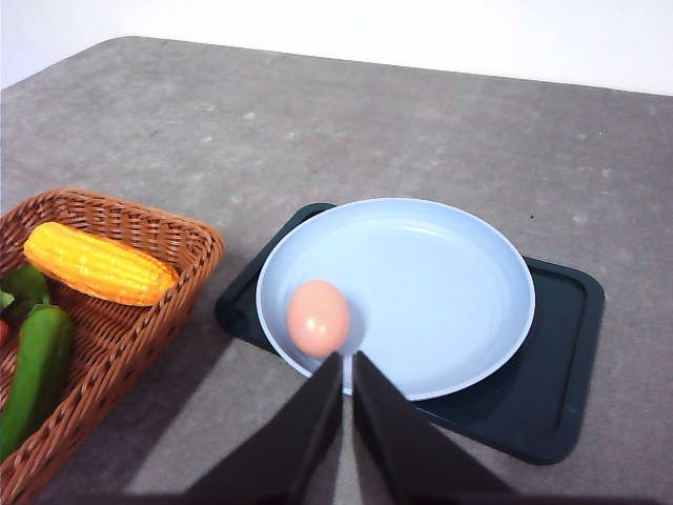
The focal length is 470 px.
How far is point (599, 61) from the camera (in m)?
0.596
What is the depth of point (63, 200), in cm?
40.3
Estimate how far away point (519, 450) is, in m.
0.277
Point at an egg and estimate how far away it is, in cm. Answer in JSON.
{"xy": [319, 316], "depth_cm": 31.1}
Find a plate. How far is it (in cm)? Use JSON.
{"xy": [437, 289], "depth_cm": 36.8}
